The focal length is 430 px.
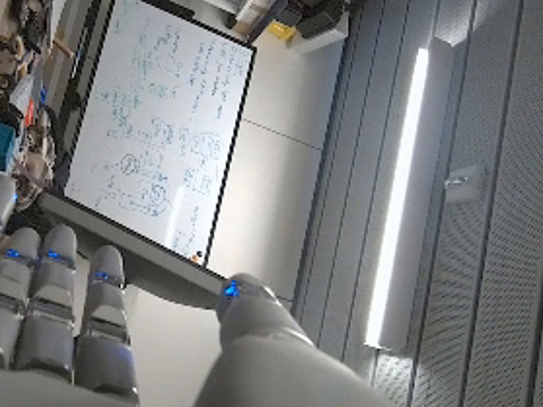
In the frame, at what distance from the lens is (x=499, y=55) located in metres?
2.034

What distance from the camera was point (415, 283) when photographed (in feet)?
6.741

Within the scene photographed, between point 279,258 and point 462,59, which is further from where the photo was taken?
point 279,258

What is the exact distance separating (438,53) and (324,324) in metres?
1.271

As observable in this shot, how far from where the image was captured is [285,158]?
284.7 cm

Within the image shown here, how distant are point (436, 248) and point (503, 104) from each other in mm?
527

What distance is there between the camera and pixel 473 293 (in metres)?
1.829

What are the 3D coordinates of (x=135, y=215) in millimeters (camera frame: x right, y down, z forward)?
(-698, 48, 2162)

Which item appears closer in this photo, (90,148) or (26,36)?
(26,36)

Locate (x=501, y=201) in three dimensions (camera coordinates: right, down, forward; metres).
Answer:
(0.768, 0.015, 1.845)

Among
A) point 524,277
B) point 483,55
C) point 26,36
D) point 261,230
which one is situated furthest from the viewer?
point 261,230

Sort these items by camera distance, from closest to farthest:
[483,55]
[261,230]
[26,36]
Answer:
[26,36], [483,55], [261,230]

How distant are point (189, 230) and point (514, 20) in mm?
1486

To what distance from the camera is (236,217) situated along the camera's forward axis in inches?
106.15

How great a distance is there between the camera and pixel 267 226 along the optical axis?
2770 millimetres

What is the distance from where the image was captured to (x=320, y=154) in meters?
2.942

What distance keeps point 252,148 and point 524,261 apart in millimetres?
1493

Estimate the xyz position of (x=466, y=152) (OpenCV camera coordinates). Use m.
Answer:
(0.714, -0.160, 2.026)

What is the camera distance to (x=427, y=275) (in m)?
2.031

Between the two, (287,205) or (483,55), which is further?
(287,205)

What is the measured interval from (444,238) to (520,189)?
0.310 meters

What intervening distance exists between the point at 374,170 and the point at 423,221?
0.478 m

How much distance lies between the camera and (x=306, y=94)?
2939mm
